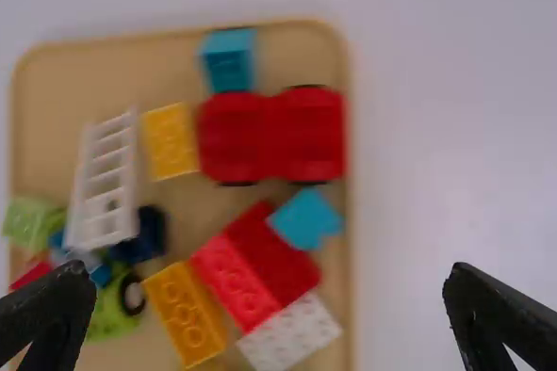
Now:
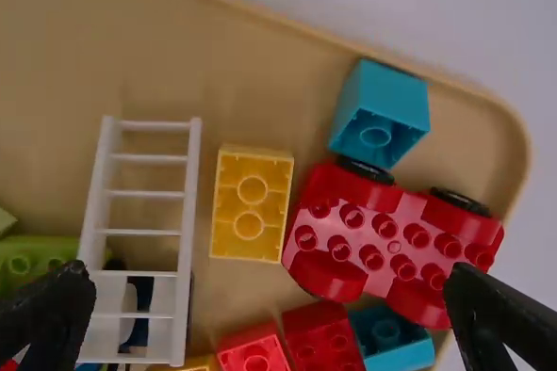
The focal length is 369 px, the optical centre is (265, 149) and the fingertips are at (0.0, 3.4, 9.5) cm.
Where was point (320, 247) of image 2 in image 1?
[221, 150]
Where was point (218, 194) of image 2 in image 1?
[148, 142]
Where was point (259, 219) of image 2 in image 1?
[178, 147]
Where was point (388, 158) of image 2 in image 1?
[246, 81]
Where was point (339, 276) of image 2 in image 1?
[239, 164]
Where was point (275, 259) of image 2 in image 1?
[197, 168]
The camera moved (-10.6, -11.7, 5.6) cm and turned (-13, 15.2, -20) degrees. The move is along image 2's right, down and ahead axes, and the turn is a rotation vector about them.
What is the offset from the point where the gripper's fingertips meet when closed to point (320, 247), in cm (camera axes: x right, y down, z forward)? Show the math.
Same point in image 1: (221, 150)
Lens distortion: small
Corrected for the turn = (221, 150) rotated by (13, -15.2, 20) degrees = (133, 28)
Parallax in y = 28 − 247 = -219 px
Pixels from centre = 28 − 149 = -121 px
Depth = (focal length × move down − pixels from centre × move ahead) / parallax = (369 × (-11.7) − (-121) × 5.6) / (-219) = (-4317.3 − (-677.6)) / (-219) = -3639.7 / (-219) = 16.6 cm
Right of the camera = (x − centre x) × depth / focal length = (320 − 265) × 16.6 / 369 = 2.5 cm
Down from the camera = (y − centre y) × depth / focal length = (247 − 149) × 16.6 / 369 = 4.4 cm
From the fingertips = (right, down, depth) − fingertips = (2.5, 4.4, 16.6) − (0.0, 3.4, 9.5) = (2.5, 1.0, 7.1) cm
Between the fingers? no
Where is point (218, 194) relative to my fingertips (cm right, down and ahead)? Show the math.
Same point in image 1: (148, 142)
Lens distortion: small
Corrected for the turn = (148, 142) rotated by (13, -15.2, 20) degrees = (48, -16)
Parallax in y = -16 − 194 = -210 px
Pixels from centre = -16 − 149 = -165 px
Depth = (focal length × move down − pixels from centre × move ahead) / parallax = (369 × (-11.7) − (-165) × 5.6) / (-210) = (-4317.3 − (-924)) / (-210) = -3393.3 / (-210) = 16.2 cm
Right of the camera = (x − centre x) × depth / focal length = (218 − 265) × 16.2 / 369 = -2.1 cm
Down from the camera = (y − centre y) × depth / focal length = (194 − 149) × 16.2 / 369 = 2.0 cm
From the fingertips = (right, down, depth) − fingertips = (-2.1, 2.0, 16.2) − (0.0, 3.4, 9.5) = (-2.1, -1.4, 6.7) cm
Between the fingers? no
